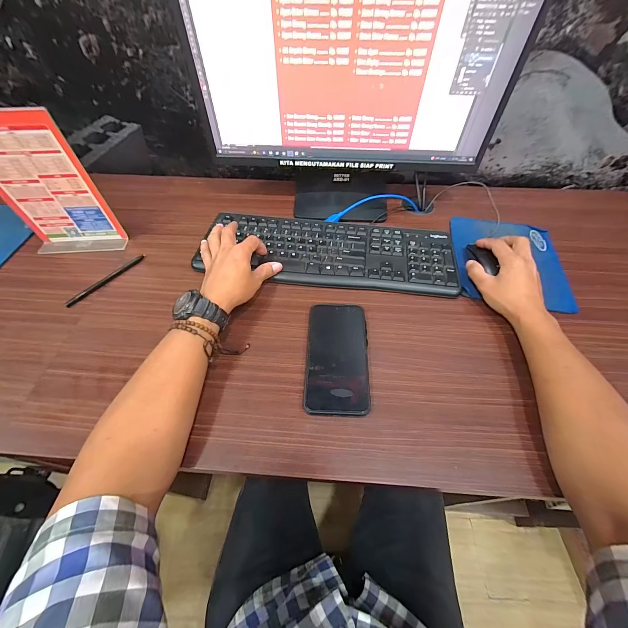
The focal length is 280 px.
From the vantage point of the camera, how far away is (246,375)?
0.37 metres

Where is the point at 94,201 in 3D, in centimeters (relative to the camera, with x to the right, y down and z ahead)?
(-36.8, -18.8, 47.7)

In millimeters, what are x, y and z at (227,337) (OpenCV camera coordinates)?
(-125, 34, 408)

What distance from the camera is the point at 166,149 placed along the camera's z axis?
66.9cm

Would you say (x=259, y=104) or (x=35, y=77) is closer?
(x=259, y=104)

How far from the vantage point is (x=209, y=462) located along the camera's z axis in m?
0.31

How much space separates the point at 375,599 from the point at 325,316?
0.41m

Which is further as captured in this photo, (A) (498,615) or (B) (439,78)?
(A) (498,615)

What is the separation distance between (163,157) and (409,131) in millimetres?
563

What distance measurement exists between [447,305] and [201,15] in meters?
0.55

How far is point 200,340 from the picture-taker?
33.5cm

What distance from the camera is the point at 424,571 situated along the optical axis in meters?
0.46

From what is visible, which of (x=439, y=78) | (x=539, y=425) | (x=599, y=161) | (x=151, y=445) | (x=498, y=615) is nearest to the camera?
(x=151, y=445)

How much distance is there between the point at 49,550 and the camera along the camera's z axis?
0.687 feet

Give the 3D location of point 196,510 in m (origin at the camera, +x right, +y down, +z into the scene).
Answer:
(-0.373, 0.624, 0.903)

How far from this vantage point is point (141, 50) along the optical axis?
1.702 feet

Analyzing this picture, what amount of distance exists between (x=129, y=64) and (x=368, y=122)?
1.536 feet

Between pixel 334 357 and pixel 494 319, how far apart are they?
251 mm

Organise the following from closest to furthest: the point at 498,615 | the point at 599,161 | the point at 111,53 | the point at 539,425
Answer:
1. the point at 539,425
2. the point at 111,53
3. the point at 599,161
4. the point at 498,615

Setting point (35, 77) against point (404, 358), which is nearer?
point (404, 358)

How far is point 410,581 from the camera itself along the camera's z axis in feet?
1.43

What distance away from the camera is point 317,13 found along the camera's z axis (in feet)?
1.28
